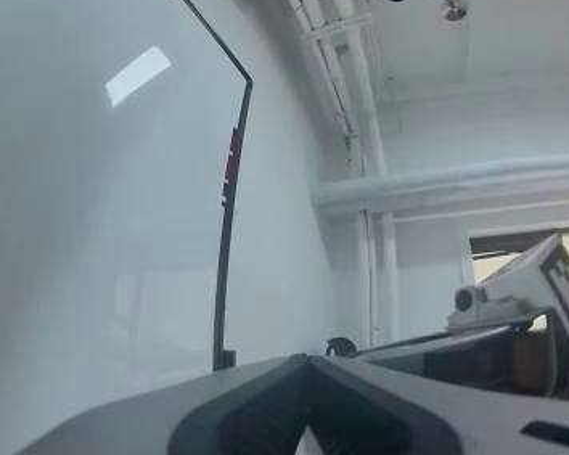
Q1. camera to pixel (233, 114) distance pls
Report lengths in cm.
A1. Pixel (233, 114) sits about 49.8 centimetres away.

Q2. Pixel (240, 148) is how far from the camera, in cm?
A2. It's about 50.6 centimetres away.

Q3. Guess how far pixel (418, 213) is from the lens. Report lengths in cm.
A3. The camera is 187.7 centimetres from pixel (418, 213).

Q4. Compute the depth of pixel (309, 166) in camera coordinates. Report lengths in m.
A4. Pixel (309, 166) sits about 1.876 metres away.

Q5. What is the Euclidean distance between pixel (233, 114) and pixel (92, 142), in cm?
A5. ~31.8 centimetres

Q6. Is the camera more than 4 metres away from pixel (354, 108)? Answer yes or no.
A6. No

